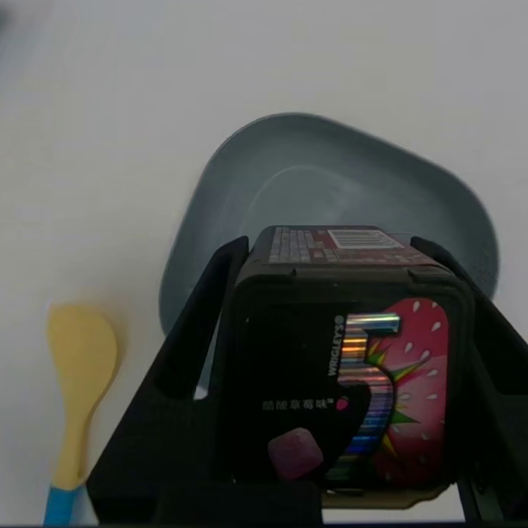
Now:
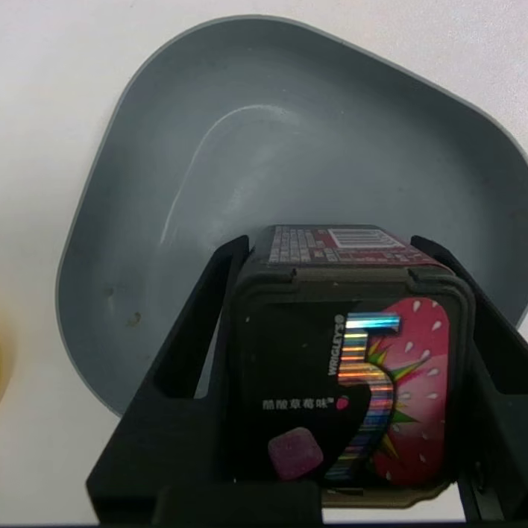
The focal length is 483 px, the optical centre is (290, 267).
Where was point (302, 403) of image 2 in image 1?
moved
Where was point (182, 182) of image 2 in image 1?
[247, 219]
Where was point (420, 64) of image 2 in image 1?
[418, 133]
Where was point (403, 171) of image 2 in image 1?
[406, 209]
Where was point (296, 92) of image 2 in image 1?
[327, 156]
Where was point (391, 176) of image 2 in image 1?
[397, 213]
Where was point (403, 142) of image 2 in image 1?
[404, 188]
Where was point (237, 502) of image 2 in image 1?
on the gripper
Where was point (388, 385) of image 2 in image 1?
moved
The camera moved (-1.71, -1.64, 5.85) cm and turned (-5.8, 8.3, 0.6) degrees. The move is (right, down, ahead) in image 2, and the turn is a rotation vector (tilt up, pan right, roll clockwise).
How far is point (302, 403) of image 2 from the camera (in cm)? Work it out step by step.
Same point in image 1: it moved, so can't triangulate
Estimated depth ≈ 9.2 cm
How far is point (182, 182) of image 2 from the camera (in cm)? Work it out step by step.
Same point in image 1: (247, 219)
Lens distortion: small
Corrected for the turn = (247, 219) rotated by (5.8, -8.3, -0.6) degrees = (173, 168)
Disparity in y = 168 − 182 = -14 px
Pixels from centre = 168 − 267 = -99 px
Depth = (focal length × move down − pixels from centre × move ahead) ÷ disparity = (483 × (-1.64) − (-99) × 5.85) ÷ (-14) = (-792.12 − (-579.15)) ÷ (-14) = -212.97 ÷ (-14) = 15.2 cm
